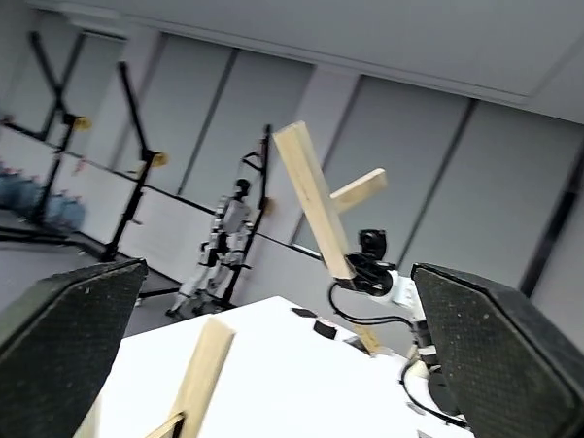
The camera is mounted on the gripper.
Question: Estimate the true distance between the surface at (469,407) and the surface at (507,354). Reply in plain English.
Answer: Going straight from the surface at (469,407) to the surface at (507,354) covers 2.0 centimetres.

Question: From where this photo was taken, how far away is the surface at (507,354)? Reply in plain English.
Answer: Seen from the camera, the surface at (507,354) lies at a depth of 5.6 centimetres.

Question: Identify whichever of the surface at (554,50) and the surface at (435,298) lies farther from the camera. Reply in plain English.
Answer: In this photo, of the surface at (554,50) and the surface at (435,298), the more distant one is the surface at (554,50).

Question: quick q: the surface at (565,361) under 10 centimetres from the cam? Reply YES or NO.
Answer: YES.

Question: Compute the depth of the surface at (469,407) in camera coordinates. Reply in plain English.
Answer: The camera is separated from the surface at (469,407) by 6.5 centimetres.

